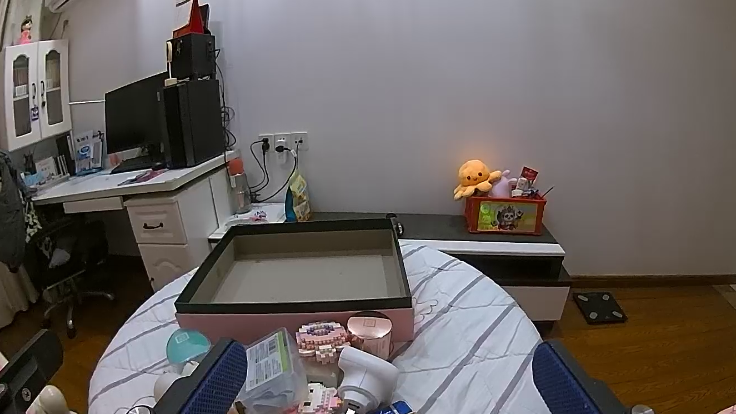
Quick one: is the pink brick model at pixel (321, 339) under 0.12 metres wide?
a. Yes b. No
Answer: a.
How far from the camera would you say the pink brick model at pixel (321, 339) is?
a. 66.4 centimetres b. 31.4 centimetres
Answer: b.
